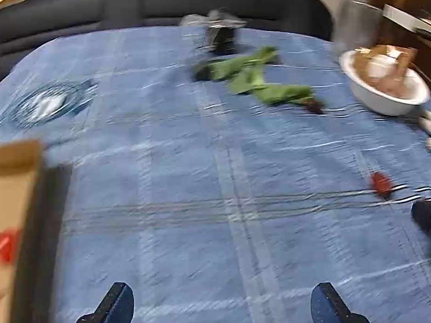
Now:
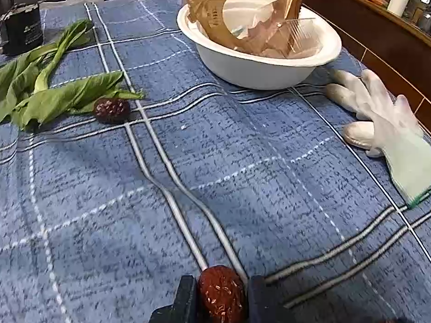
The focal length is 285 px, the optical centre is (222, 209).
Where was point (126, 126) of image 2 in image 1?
[322, 116]
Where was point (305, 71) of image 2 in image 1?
[408, 107]
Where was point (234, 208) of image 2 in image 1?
[379, 160]
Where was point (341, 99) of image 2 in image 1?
[425, 126]
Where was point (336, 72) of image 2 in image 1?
[424, 111]
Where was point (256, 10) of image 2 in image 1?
[383, 66]
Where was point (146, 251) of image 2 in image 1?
[345, 165]
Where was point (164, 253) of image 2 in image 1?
[352, 167]
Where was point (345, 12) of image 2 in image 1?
out of view
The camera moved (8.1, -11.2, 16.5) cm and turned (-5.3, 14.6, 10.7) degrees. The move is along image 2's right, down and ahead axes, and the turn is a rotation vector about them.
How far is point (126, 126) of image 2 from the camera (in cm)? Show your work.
In image 1: (322, 116)
Lens distortion: too large to triangulate
Estimated depth ~ 18.4 cm
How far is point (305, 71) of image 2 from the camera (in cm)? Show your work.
In image 1: (408, 107)
Lens distortion: too large to triangulate
Estimated depth ~ 20.7 cm
